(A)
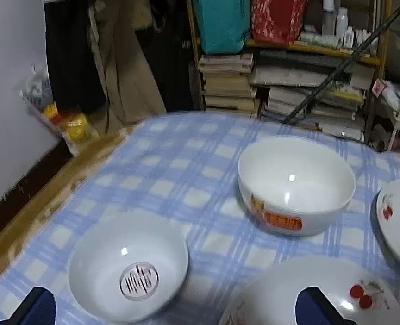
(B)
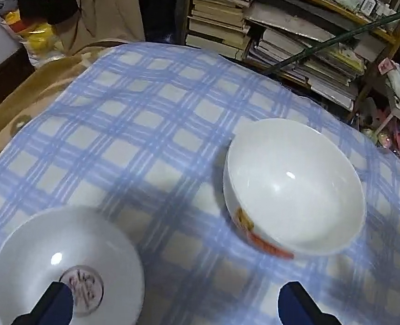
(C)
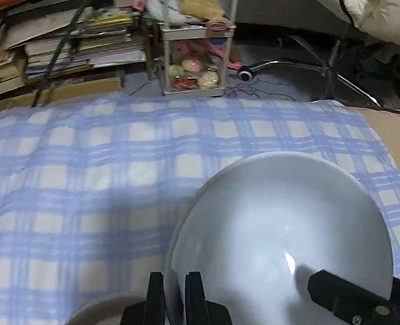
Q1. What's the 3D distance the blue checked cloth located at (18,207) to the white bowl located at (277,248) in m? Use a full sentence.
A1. The blue checked cloth located at (18,207) and the white bowl located at (277,248) are 0.252 meters apart.

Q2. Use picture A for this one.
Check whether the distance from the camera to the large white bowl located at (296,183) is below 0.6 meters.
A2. yep

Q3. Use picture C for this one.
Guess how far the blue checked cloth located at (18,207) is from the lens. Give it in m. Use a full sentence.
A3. Seen from the camera, the blue checked cloth located at (18,207) lies at a depth of 0.250 meters.

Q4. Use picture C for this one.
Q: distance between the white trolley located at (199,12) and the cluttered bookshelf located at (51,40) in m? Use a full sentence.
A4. The straight-line distance between the white trolley located at (199,12) and the cluttered bookshelf located at (51,40) is 0.478 meters.

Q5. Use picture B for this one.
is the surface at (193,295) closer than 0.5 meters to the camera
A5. yep

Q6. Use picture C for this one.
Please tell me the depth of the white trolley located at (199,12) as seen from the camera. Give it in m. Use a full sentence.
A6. The white trolley located at (199,12) lies at roughly 0.677 meters from the camera.

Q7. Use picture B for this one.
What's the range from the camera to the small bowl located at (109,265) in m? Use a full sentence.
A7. The small bowl located at (109,265) sits 0.202 meters from the camera.

